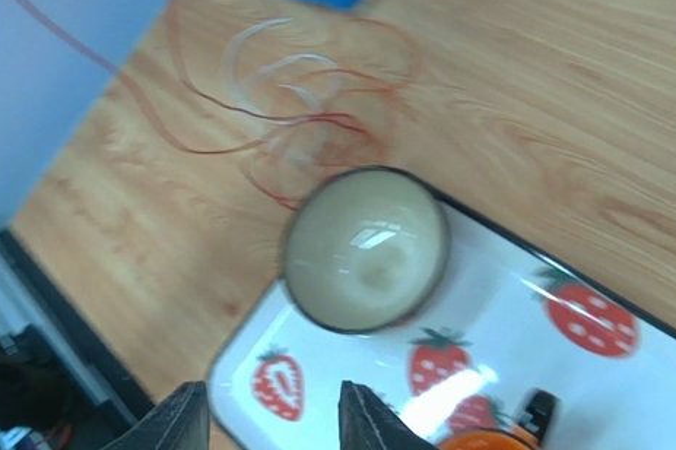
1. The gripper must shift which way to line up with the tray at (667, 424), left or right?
From what I can see, right.
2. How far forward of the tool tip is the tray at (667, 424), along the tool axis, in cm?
12.1 cm along the approach axis.
